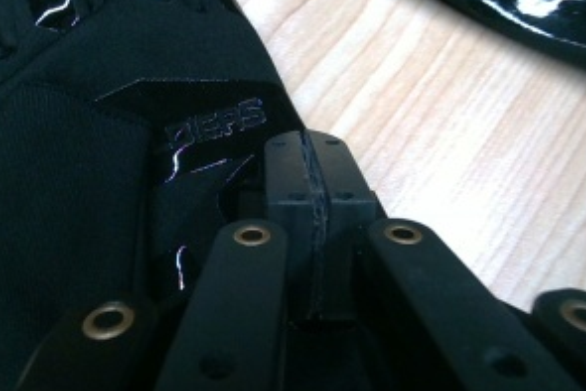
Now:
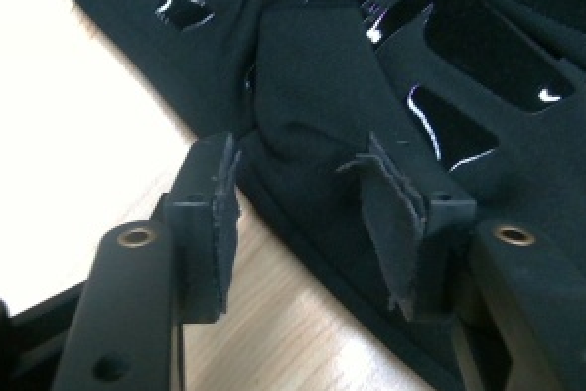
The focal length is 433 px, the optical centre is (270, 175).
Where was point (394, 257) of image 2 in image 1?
on the gripper
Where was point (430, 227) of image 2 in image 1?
on the gripper
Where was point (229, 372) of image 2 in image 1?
out of view
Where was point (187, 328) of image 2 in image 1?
out of view
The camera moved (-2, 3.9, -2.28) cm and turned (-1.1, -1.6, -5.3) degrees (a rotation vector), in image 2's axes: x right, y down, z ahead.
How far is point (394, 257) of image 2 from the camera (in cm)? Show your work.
In image 1: it moves with the camera, so can't triangulate
Depth by eye ≈ 8.3 cm
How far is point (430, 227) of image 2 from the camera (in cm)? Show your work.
In image 1: it moves with the camera, so can't triangulate
Depth by eye ≈ 7.2 cm
